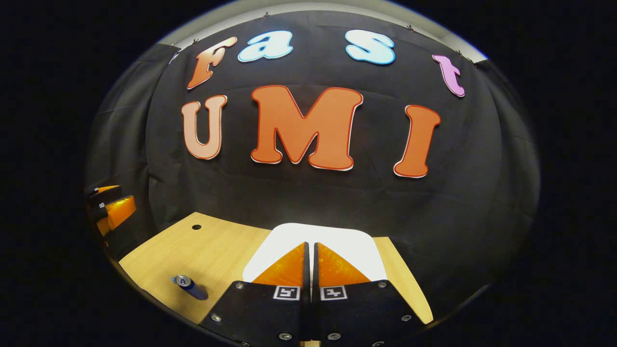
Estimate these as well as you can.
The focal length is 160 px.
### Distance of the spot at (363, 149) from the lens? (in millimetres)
About 494mm.

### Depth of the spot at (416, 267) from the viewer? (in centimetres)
Somewhere near 59.3cm.

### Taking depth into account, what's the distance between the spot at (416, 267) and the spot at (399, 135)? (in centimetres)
Roughly 84.6cm.

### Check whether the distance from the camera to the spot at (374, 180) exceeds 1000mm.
no

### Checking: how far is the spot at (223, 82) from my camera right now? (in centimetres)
Around 44.1cm.

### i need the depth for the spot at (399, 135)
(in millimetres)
Close to 455mm.

